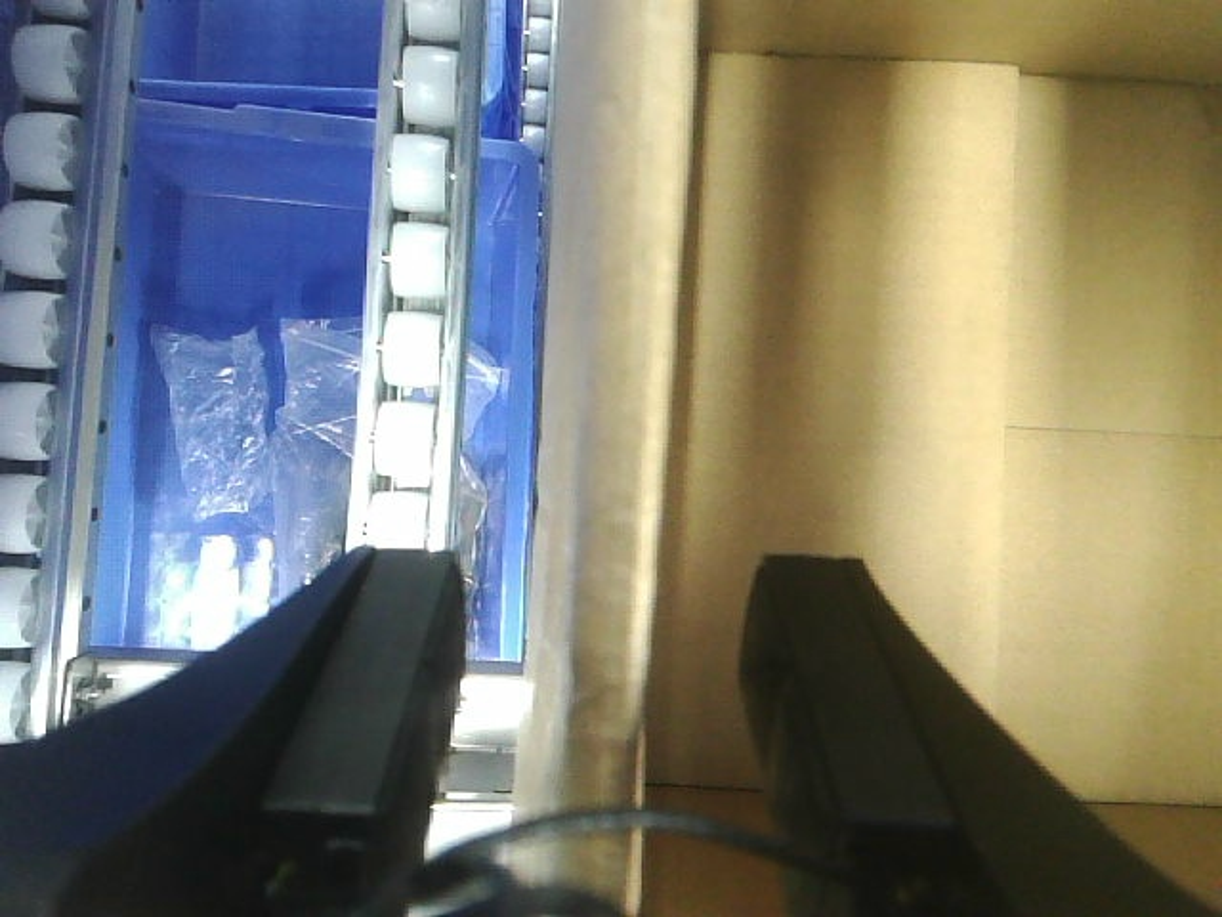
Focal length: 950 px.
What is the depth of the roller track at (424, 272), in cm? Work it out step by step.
Actual span ≈ 4.2 cm
Endpoints: (367, 269), (466, 275)
Span in the image = √((466 - 367)² + (275 - 269)²) = 99 px
Distance = focal length · actual span / span in the image = 950 · 4.2 / 99 = 40.3 cm
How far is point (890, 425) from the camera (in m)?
0.337
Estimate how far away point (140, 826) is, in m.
0.061
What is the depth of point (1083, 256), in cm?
34.8
